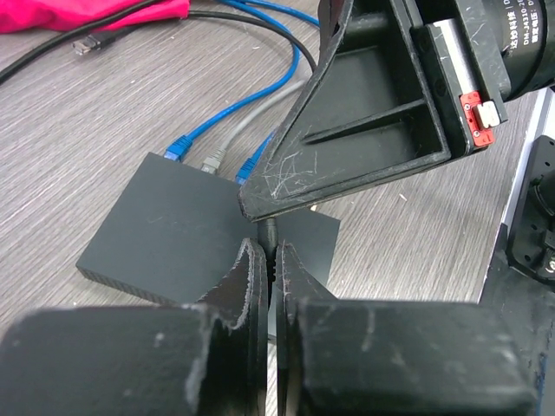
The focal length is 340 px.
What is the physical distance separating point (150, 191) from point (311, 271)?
128 millimetres

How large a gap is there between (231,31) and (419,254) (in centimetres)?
31.8

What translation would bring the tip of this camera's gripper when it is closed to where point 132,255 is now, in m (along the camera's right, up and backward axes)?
(-0.091, -0.011, -0.069)

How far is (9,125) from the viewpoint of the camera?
0.275 m

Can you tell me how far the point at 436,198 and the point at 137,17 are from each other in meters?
0.353

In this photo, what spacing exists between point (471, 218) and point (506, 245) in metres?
0.039

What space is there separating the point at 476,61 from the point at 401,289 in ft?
0.641

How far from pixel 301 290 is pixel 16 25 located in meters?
0.384

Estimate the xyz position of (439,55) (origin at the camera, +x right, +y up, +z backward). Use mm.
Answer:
(58, 55, -121)

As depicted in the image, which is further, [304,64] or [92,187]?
[304,64]

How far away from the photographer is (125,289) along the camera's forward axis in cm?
22.1

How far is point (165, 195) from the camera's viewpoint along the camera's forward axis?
244mm

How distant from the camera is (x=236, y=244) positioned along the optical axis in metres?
0.237

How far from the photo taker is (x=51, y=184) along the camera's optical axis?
10.13 inches

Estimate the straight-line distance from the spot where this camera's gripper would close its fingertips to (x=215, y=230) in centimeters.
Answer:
9.9

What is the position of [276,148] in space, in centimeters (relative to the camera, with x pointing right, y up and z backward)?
(-0.1, 2.4, -13.4)

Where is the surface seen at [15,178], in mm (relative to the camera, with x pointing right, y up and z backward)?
(-198, 24, -253)

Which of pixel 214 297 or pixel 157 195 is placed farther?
pixel 157 195

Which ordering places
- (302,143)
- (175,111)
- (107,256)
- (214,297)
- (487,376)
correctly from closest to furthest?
(487,376) → (214,297) → (302,143) → (107,256) → (175,111)

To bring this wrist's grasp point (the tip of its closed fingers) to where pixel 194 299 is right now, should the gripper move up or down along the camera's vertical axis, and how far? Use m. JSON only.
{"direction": "down", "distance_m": 0.038}

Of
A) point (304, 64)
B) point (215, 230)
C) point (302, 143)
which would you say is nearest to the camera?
point (302, 143)

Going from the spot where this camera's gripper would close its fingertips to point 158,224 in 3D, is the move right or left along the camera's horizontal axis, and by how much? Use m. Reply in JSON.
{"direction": "left", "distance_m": 0.079}

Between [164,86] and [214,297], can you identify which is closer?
[214,297]

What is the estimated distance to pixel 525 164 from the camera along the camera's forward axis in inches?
15.13

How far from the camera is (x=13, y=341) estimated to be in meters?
0.032

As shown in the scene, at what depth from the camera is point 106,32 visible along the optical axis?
1.115 feet

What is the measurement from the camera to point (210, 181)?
25.8 centimetres
